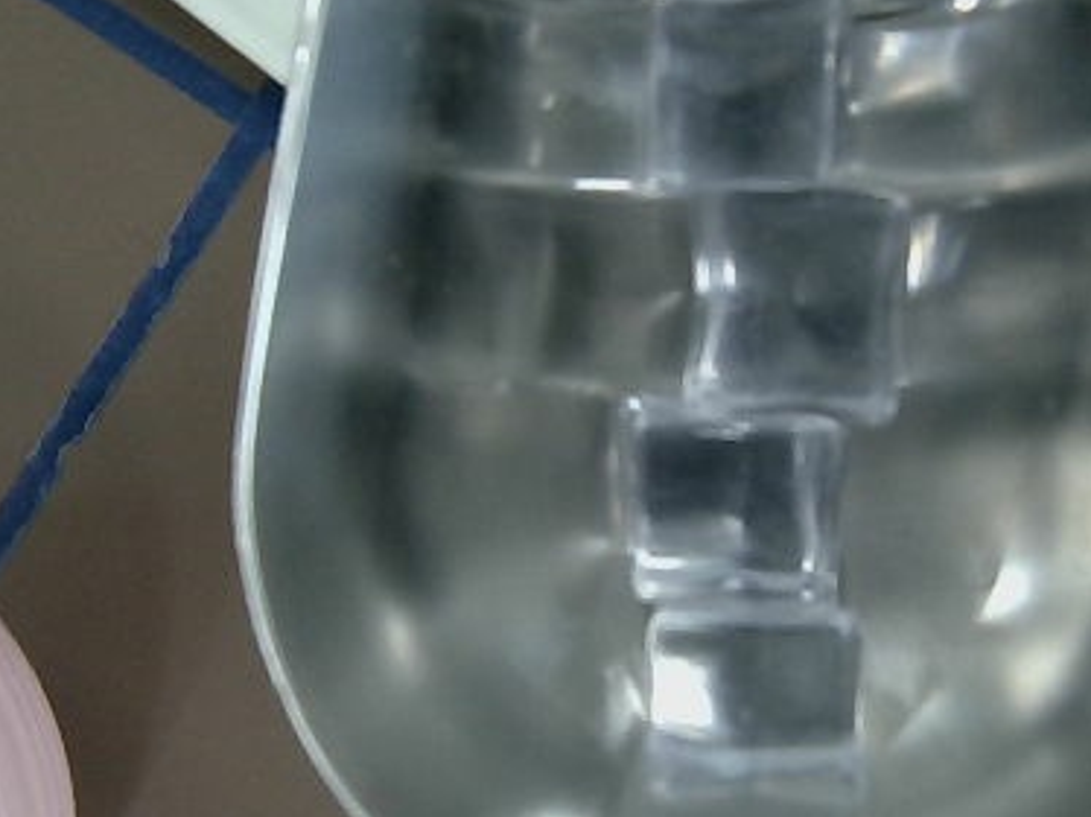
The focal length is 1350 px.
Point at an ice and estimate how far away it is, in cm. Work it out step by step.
Position in the image: (730, 494)
Opposite edges: (622, 500), (835, 500)
Size in pixels = 835 - 622 = 213 px
Actual size: about 1.9 cm
Depth = focal length * actual size / size in pixels = 1350 * 1.9 / 213 = 12.0 cm
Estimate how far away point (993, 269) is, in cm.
13.7
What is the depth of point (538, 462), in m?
0.132
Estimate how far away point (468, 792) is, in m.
0.124
